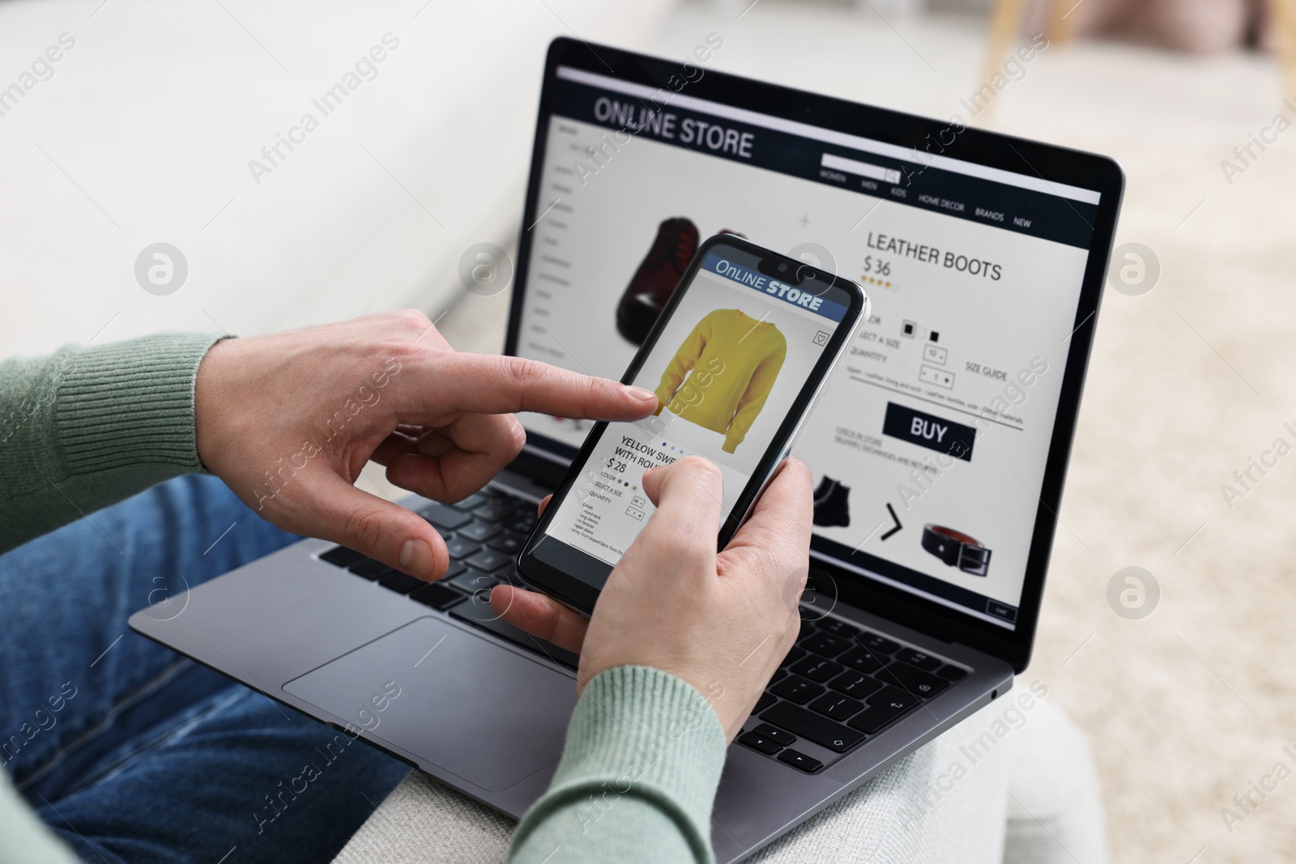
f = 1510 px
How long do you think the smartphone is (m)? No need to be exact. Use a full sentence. The actual length of the smartphone is close to 0.16 m.
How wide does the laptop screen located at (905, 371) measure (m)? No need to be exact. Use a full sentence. The real-world width of the laptop screen located at (905, 371) is close to 0.24 m.
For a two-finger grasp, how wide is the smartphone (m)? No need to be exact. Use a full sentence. In reality, the smartphone is 0.07 m wide.
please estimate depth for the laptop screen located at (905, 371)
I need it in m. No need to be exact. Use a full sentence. From the viewpoint of this photo, the laptop screen located at (905, 371) is 0.60 m away.
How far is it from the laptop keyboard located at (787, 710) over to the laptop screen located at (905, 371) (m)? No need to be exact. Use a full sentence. Measured in 3D, the distance from the laptop keyboard located at (787, 710) to the laptop screen located at (905, 371) is 0.14 m.
